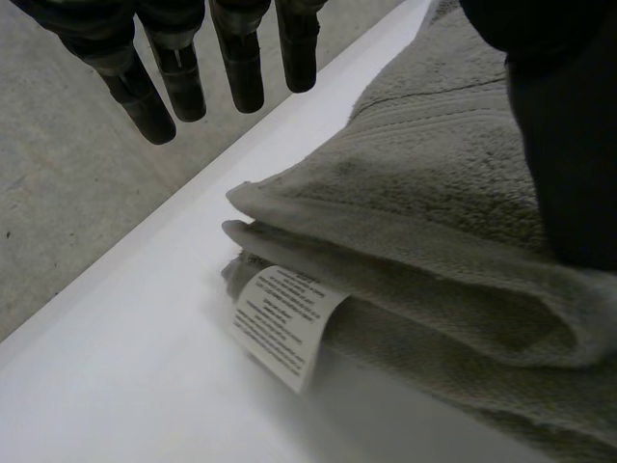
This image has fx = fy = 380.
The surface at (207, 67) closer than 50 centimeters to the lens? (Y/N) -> N
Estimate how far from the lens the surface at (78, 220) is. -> 54.2 centimeters
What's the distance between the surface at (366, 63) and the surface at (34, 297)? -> 60.3 centimeters
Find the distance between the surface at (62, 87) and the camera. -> 51.4 centimeters
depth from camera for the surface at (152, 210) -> 59.1 centimeters
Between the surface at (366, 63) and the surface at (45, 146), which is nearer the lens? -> the surface at (45, 146)
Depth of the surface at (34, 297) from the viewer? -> 52.3 centimeters
